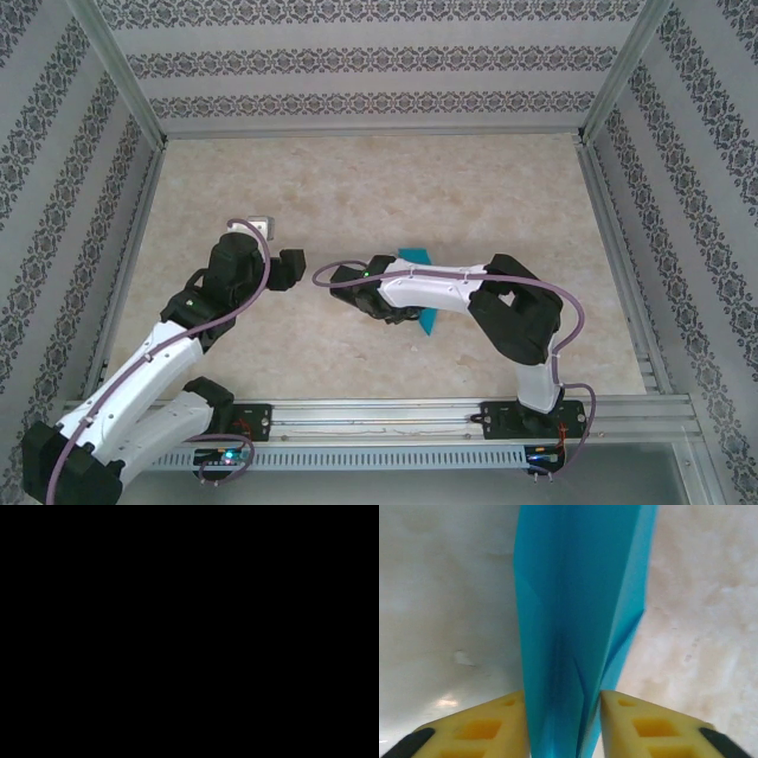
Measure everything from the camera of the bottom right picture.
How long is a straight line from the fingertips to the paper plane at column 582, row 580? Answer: 5.3 centimetres
